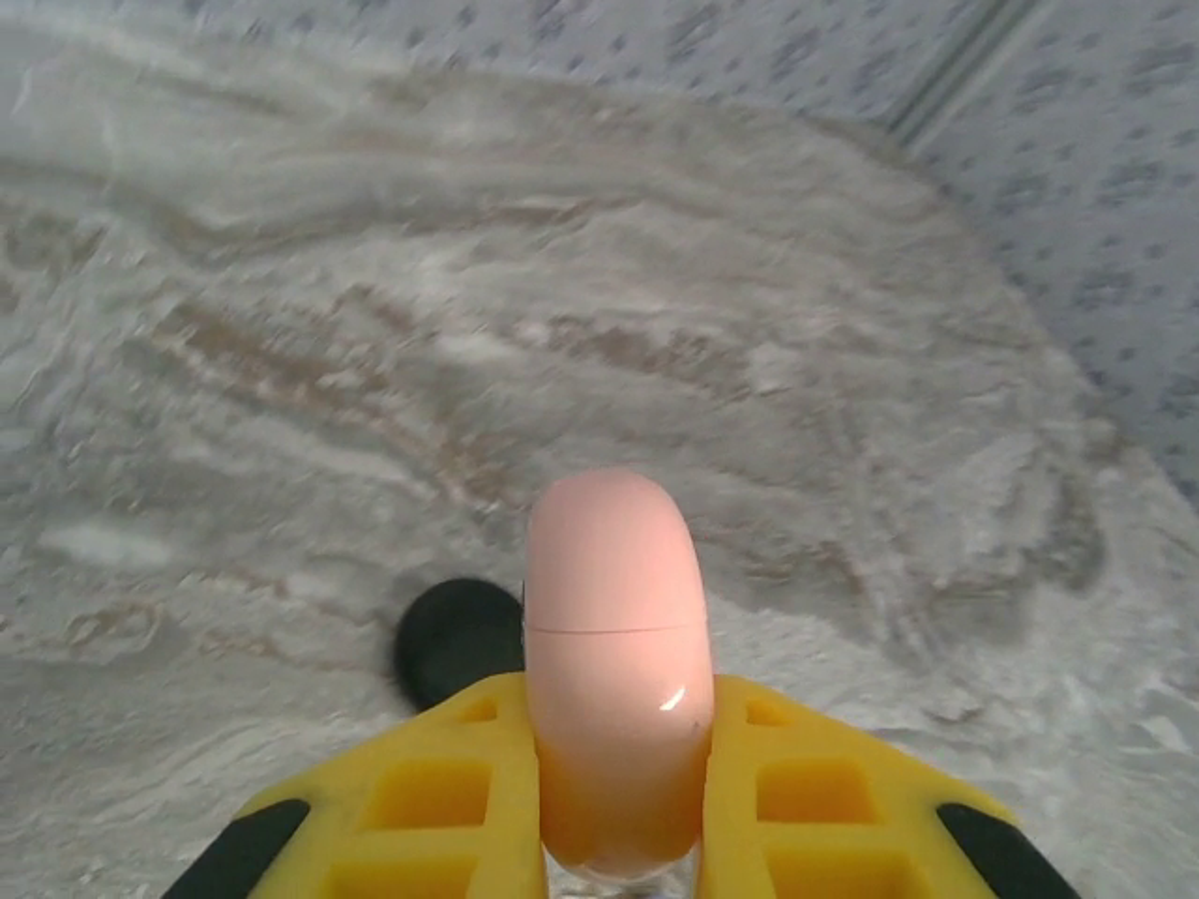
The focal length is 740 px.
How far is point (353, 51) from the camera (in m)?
0.391
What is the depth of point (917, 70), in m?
0.688
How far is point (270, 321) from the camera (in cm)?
28.1
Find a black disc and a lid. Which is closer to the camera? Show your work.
Black disc: at (459, 632), depth ≈ 23.0 cm
Lid: at (609, 553), depth ≈ 7.8 cm
Comparison: 7.8 < 23.0
Closer to the camera: lid
